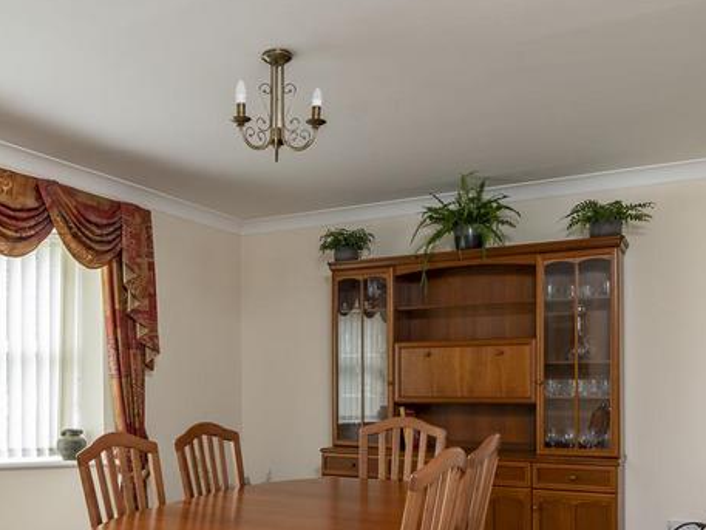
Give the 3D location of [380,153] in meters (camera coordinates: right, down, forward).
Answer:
(0.13, -0.60, 4.36)

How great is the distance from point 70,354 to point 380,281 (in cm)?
209

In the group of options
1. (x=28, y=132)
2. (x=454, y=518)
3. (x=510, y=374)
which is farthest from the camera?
(x=510, y=374)

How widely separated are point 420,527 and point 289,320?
146 inches

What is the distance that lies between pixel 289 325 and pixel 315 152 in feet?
6.20

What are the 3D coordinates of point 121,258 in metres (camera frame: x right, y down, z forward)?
(-1.46, -0.03, 4.70)

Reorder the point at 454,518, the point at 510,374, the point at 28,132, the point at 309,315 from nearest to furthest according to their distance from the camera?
1. the point at 454,518
2. the point at 28,132
3. the point at 510,374
4. the point at 309,315

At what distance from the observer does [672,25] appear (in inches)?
116

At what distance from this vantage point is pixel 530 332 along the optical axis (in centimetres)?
496

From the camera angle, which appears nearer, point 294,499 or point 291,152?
point 294,499

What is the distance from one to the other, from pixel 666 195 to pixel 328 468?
8.77 feet

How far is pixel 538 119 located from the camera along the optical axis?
391 centimetres

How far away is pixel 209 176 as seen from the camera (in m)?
4.75

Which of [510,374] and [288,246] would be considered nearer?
[510,374]

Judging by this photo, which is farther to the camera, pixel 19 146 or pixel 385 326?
pixel 385 326

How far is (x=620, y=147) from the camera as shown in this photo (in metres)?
4.42

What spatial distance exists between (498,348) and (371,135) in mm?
1591

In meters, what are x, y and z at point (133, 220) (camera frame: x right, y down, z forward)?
(-1.41, -0.28, 4.81)

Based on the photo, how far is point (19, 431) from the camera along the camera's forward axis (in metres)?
4.42

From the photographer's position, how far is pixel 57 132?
3.88m

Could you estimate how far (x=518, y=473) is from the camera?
450cm

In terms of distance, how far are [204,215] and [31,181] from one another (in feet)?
5.46

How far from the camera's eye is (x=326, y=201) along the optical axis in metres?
5.47
